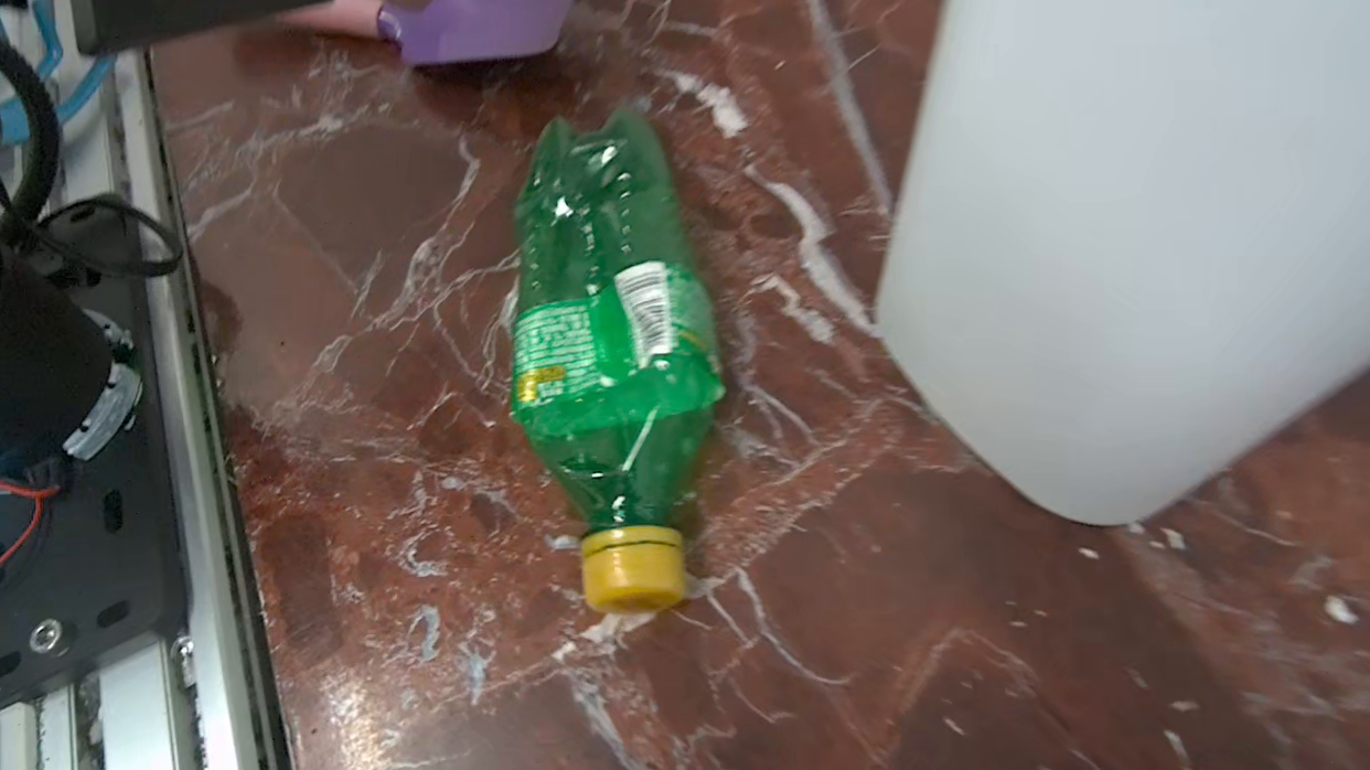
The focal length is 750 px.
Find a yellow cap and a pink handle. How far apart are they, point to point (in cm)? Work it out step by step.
Yellow cap: pixel (634, 556), depth ≈ 20.8 cm
Pink handle: pixel (354, 4), depth ≈ 36.8 cm
Gap in the image plane ≈ 26.0 cm
Depth gap = 36.8 - 20.8 = 16.0 cm
Distance = sqrt(gap in the image plane^2 + depth gap^2) = sqrt(26.0^2 + 16.0^2) = 30.5 cm
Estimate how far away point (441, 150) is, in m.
0.336
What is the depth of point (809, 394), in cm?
26.0
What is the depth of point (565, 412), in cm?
23.8
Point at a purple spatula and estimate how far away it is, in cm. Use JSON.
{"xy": [494, 13], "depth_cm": 36.7}
